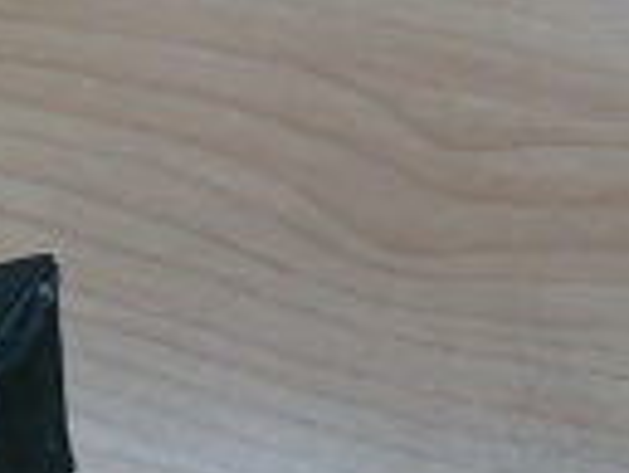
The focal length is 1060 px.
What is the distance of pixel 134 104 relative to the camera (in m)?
0.200

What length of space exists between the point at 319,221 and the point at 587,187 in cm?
4.7

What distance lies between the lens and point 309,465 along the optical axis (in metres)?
0.154

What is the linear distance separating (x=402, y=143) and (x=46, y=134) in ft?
0.215

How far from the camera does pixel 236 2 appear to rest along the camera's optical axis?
8.55 inches

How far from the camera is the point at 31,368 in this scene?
8.7 centimetres

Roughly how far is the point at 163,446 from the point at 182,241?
38mm

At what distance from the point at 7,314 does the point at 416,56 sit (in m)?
0.134

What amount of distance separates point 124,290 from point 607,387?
3.07 inches

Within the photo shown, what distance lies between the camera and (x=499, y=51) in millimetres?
207

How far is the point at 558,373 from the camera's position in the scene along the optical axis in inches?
6.42

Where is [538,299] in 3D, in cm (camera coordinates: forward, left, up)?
(17.2, -3.6, -1.0)

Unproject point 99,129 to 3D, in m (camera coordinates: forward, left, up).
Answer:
(0.196, 0.040, 0.020)

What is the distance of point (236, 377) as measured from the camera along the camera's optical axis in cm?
16.4

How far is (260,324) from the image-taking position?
0.555ft

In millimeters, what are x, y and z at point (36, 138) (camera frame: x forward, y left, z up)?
(195, 51, 18)

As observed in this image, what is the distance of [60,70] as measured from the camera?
0.675 feet

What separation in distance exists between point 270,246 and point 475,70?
0.056 meters
